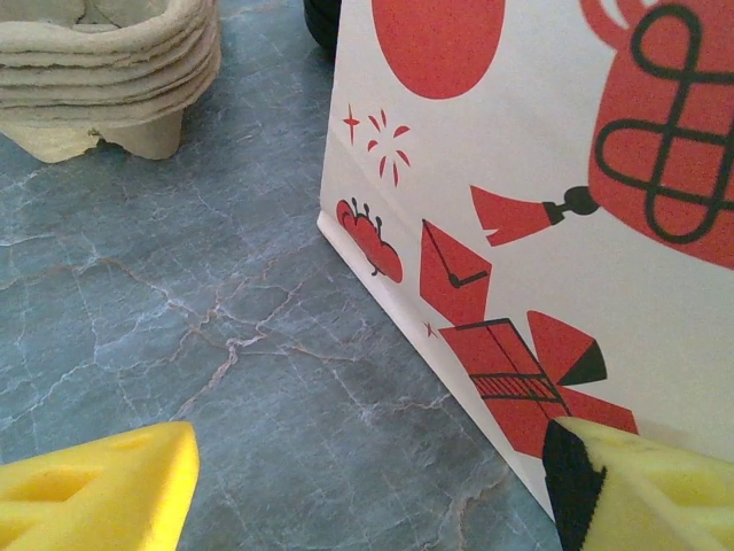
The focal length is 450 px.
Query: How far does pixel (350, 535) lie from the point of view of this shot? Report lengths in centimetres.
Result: 13.7 cm
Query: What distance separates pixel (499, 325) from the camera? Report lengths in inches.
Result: 4.7 in
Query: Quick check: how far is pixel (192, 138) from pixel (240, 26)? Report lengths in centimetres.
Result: 9.3 cm
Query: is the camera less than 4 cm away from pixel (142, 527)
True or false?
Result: false
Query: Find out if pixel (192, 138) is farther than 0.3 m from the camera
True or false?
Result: false
